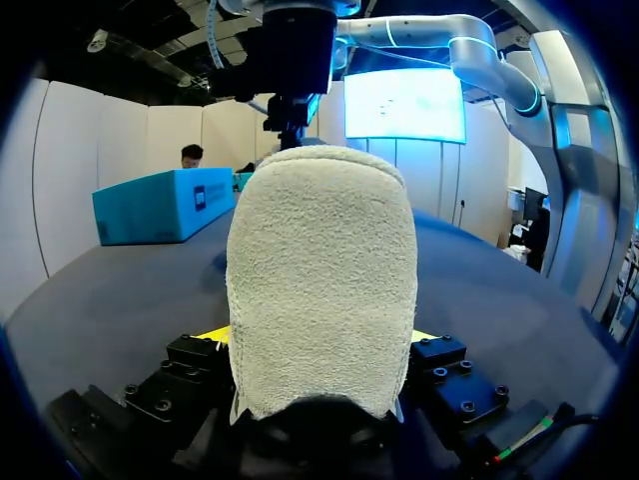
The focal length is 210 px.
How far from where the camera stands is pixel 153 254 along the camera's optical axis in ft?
0.96

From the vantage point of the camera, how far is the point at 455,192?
2.01 meters

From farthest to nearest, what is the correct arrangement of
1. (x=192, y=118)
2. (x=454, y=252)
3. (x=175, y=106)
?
(x=192, y=118), (x=175, y=106), (x=454, y=252)

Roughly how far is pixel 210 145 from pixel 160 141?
2.258ft

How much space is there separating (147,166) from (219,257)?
92.99 inches

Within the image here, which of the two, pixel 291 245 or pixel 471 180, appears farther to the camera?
pixel 471 180

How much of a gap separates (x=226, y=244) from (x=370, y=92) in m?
1.81

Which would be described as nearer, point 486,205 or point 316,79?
point 316,79

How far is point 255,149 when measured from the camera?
220.7cm

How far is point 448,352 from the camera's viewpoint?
0.200 feet

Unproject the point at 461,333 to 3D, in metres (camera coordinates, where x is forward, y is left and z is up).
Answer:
(0.140, -0.125, -0.076)

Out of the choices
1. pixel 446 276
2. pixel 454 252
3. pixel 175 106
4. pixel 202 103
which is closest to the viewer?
pixel 446 276

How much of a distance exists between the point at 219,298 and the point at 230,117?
2.70 meters

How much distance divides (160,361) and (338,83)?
244.1 centimetres

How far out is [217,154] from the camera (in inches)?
89.05

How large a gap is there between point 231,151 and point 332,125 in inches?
49.18

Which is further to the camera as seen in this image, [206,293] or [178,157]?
[178,157]

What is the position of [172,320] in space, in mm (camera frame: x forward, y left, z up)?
(153, 134, -70)

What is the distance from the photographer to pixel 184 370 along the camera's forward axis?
0.174 feet

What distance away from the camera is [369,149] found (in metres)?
2.00

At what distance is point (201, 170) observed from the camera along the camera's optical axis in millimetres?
416

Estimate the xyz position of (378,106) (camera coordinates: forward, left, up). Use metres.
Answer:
(1.452, -0.517, 1.168)

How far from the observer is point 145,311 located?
6.11 inches
